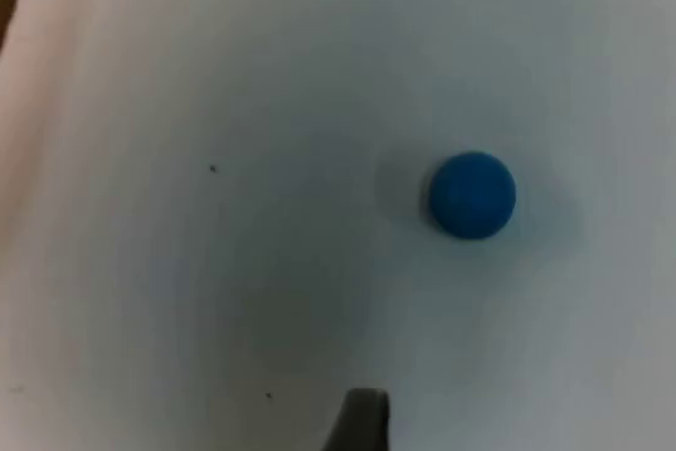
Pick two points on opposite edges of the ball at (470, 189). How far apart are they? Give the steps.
Real size ≈ 4.4 cm
Edge pixels: (470, 151), (470, 239)
Size in the image = 239 - 151 = 88 px
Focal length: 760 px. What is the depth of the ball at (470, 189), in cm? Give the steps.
Depth = focal length · real size / size in the image = 760 · 4.4 / 88 = 38.0 cm
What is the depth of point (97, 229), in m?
0.40
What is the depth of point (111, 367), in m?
0.39
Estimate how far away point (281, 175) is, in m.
0.41
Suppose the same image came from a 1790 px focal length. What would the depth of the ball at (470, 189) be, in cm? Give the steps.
Depth = focal length · real size / size in the image = 1790 · 4.4 / 88 = 89.5 cm
